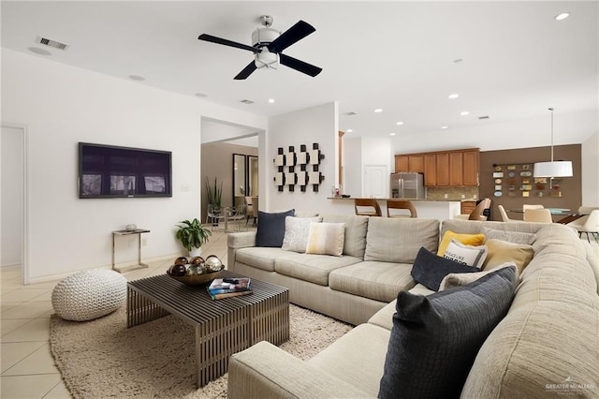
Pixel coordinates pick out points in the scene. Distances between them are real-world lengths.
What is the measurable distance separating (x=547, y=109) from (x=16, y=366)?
8.59 meters

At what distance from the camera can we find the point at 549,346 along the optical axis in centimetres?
53

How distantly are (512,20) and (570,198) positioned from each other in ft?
18.5

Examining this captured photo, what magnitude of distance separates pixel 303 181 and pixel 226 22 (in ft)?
11.0

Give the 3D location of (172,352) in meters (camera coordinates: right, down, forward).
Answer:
(-0.89, 1.08, 2.02)

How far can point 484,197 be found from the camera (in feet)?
24.5

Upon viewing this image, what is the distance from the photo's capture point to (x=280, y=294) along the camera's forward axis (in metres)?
2.11

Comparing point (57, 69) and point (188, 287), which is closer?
point (188, 287)

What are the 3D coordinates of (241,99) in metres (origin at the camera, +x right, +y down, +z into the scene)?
(-1.07, -1.82, 5.23)

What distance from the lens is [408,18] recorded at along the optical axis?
279cm

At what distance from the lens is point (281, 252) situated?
3227 millimetres

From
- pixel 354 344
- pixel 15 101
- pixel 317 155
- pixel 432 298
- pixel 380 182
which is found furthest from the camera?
pixel 380 182

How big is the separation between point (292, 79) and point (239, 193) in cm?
657

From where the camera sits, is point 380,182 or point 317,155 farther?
point 380,182

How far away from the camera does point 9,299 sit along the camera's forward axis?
3047 mm

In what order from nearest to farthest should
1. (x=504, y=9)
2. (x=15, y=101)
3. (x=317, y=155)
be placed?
(x=504, y=9)
(x=15, y=101)
(x=317, y=155)

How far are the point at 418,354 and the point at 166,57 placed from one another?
4.14 meters

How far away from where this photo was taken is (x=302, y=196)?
5.93m

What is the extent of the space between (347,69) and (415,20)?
1238 mm

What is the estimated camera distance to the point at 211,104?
5398 mm

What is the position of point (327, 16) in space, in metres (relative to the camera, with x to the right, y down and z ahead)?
(0.27, -1.77, 2.77)

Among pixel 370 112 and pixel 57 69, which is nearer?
pixel 57 69

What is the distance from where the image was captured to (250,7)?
2631 millimetres
